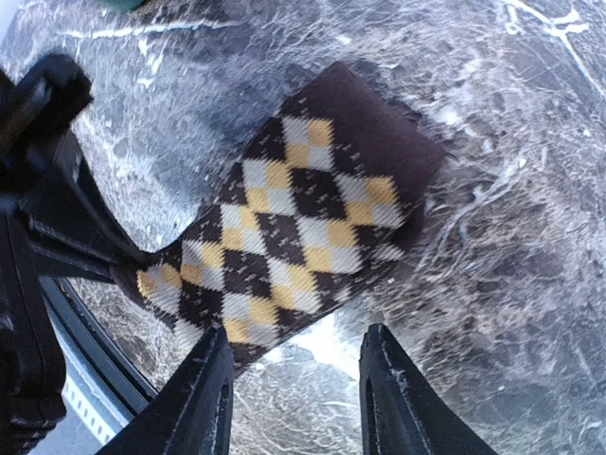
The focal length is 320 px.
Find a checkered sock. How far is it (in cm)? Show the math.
Position in the image: (318, 208)
Edges: (232, 168), (354, 293)
Size in pixels = sqrt((354 - 232)^2 + (293 - 168)^2) = 175 px
True size ≈ 8.6 cm
Depth = focal length * true size / size in pixels = 320 * 8.6 / 175 = 15.7 cm
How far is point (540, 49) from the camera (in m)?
0.119
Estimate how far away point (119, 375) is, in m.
0.215
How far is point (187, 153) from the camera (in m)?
0.188
